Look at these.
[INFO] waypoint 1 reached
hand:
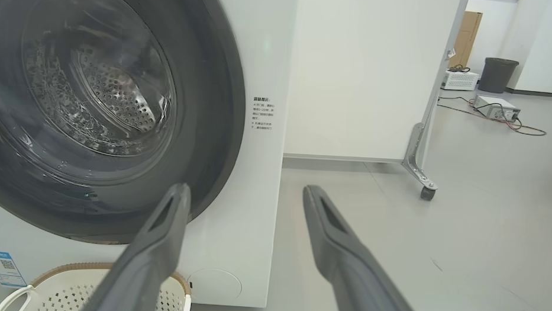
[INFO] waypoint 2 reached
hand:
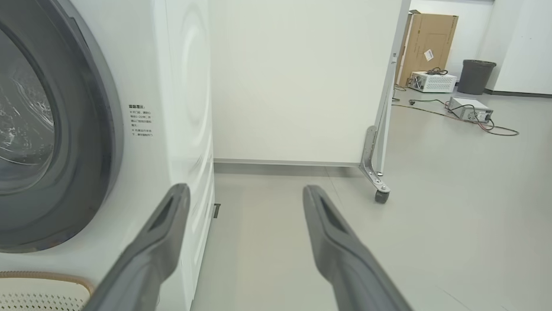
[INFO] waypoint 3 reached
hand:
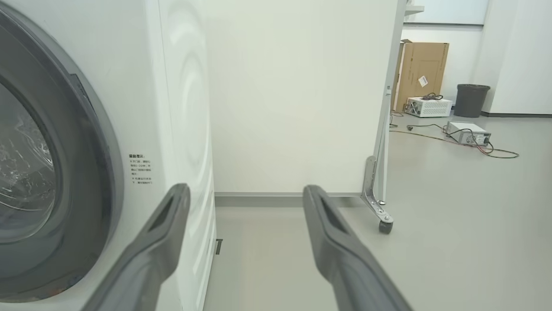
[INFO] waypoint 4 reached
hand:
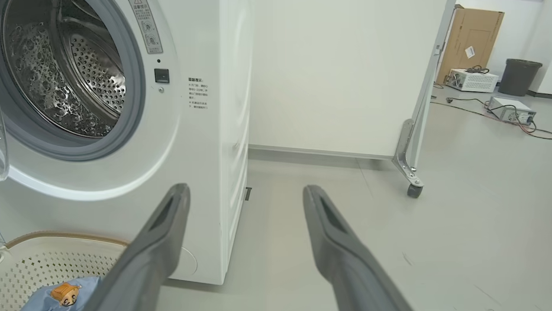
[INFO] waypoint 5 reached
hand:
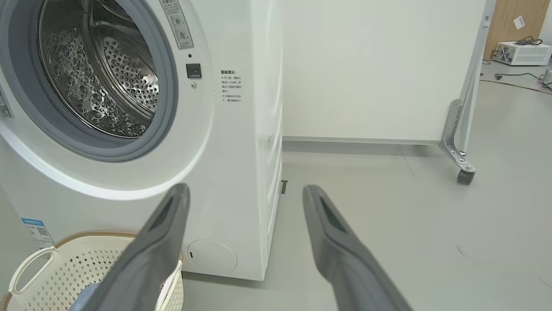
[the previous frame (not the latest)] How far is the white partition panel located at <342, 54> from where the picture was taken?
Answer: ~1.01m
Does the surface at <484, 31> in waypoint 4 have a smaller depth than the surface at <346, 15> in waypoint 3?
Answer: no
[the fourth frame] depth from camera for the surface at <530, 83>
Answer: ~2.64m
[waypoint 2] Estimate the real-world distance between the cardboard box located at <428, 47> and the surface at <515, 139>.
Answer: ~1.41m
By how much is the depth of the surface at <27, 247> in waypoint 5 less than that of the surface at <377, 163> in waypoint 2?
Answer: 0.50m
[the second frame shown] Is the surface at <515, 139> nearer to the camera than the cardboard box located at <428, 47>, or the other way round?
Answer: the surface at <515, 139>
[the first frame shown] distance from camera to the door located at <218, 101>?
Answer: ~0.34m
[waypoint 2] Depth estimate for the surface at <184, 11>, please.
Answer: ~0.46m
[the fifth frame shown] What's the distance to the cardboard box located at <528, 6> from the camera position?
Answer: ~2.51m
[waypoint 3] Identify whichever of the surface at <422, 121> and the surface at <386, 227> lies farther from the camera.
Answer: the surface at <422, 121>
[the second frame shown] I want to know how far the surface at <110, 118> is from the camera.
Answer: ~0.34m
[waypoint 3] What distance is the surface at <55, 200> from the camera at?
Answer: ~0.36m
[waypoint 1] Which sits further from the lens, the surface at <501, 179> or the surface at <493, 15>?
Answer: the surface at <493, 15>
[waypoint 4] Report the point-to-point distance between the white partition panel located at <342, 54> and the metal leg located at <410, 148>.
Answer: ~0.46m
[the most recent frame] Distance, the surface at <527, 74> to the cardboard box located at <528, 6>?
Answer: ~0.70m
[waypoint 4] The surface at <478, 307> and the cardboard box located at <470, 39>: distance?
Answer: ~2.73m
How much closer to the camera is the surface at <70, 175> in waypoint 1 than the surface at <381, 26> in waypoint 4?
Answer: 0.56m
